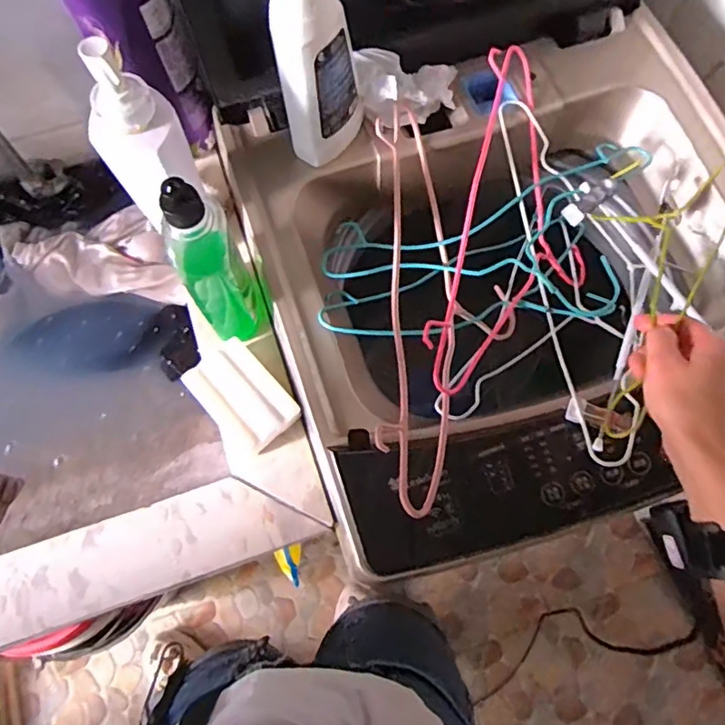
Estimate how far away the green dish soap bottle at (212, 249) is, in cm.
47.7
